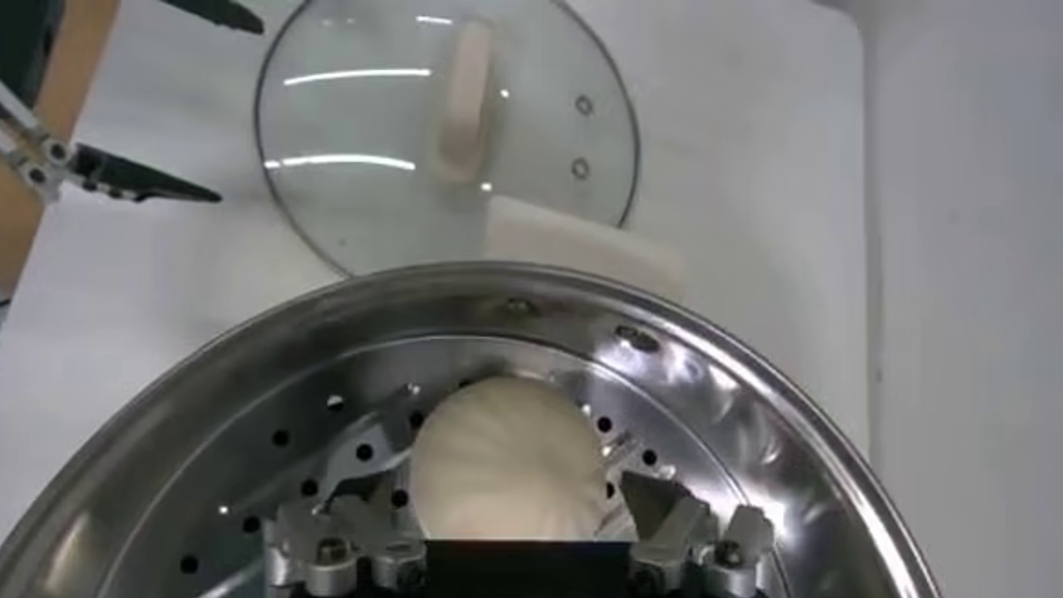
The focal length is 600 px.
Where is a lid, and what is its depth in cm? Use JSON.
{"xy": [377, 142], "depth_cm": 43.3}
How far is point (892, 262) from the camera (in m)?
0.464
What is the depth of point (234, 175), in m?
0.411
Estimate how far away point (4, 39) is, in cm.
25.5
